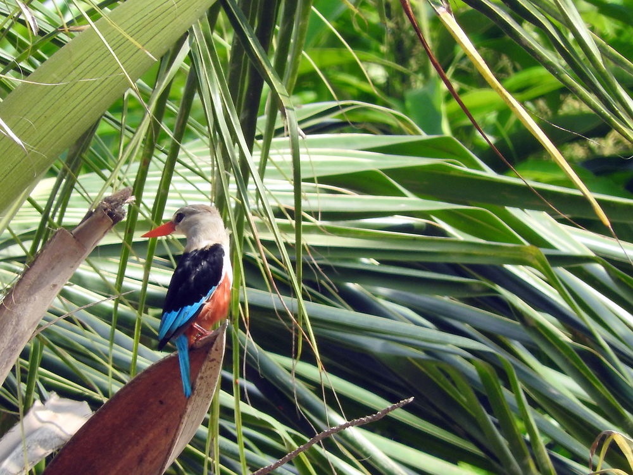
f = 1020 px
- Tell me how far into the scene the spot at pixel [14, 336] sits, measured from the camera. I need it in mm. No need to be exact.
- Around 669 millimetres
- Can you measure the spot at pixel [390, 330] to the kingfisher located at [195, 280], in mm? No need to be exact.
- Around 190 millimetres
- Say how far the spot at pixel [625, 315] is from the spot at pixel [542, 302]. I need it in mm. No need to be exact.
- Around 96 millimetres
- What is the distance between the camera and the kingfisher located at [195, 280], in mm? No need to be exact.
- Around 954 millimetres
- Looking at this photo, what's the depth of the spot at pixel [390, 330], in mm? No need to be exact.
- Around 965 millimetres
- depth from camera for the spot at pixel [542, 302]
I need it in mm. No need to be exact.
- Around 1110 millimetres
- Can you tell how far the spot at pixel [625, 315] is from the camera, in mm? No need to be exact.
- Around 1119 millimetres
